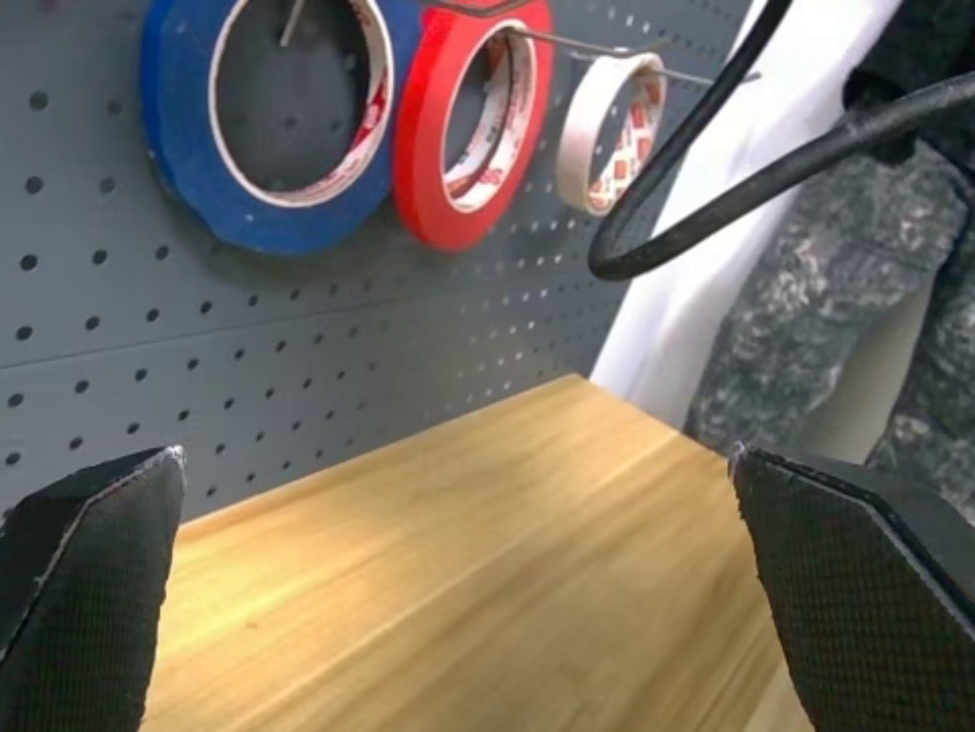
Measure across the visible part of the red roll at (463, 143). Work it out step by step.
Real size ~ 9.8 cm
Edges: (438, 246), (495, 18)
Apparent size = sqrt((495 - 438)**2 + (246 - 18)**2) = 235 px
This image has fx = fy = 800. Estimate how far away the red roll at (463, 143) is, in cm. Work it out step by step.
Depth = focal length * real size / apparent size = 800 * 9.8 / 235 = 33.4 cm
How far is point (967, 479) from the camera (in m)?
0.922
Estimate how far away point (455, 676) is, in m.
0.348
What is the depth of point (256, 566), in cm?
36.9
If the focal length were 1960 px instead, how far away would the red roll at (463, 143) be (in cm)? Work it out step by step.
Depth = focal length * real size / apparent size = 1960 * 9.8 / 235 = 81.7 cm
